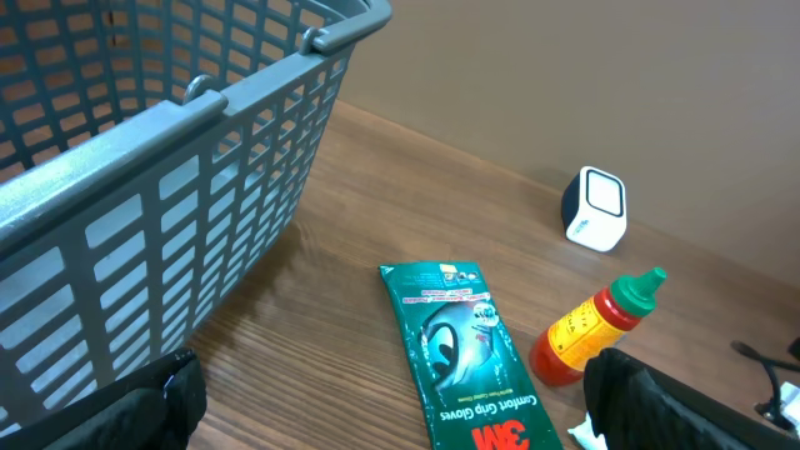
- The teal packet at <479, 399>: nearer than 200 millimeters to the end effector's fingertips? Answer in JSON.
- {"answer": false}
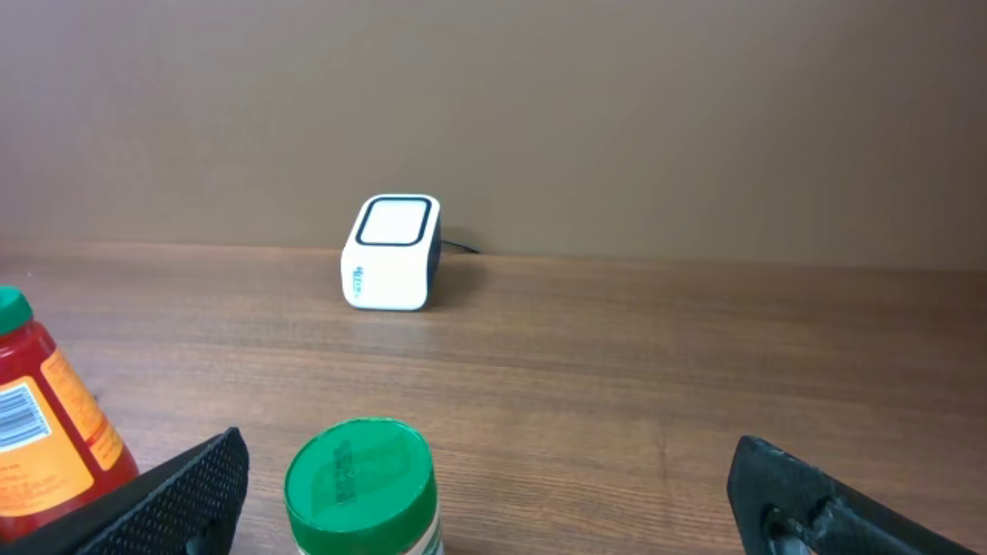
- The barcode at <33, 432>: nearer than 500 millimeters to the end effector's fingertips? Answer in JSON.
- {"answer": true}
